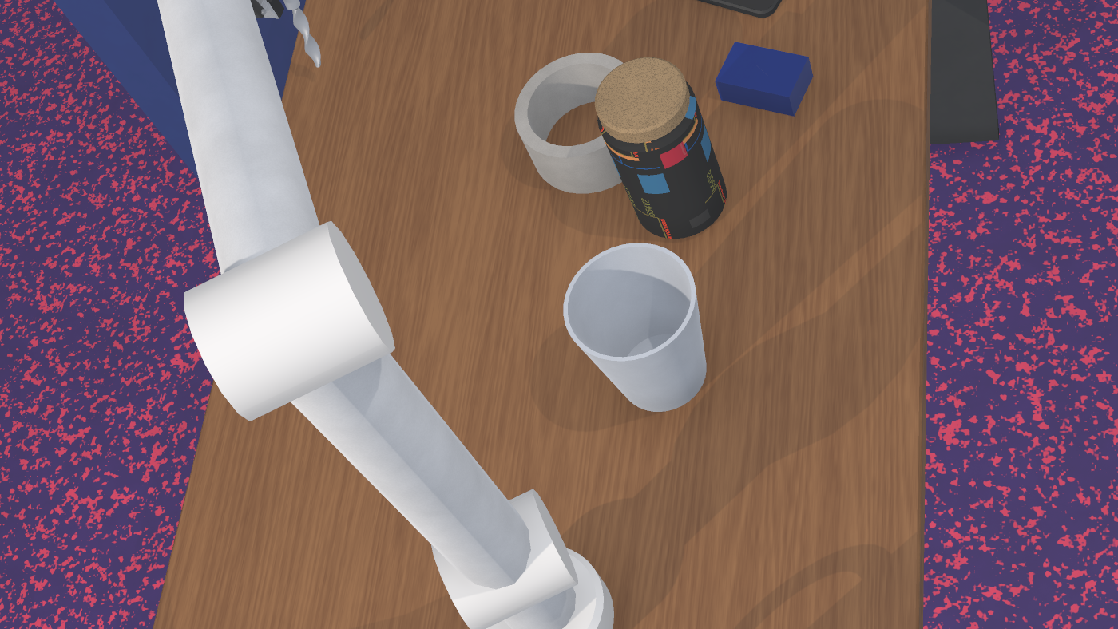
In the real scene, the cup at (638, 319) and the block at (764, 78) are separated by 217 millimetres, point to point.
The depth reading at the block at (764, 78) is 1234 millimetres.
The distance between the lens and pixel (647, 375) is 1083 millimetres.
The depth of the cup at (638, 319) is 1158 millimetres.
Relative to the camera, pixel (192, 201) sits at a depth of 2574 millimetres.
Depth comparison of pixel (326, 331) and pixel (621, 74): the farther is pixel (621, 74).
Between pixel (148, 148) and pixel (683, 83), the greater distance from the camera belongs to pixel (148, 148).
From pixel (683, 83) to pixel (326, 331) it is 489 millimetres.
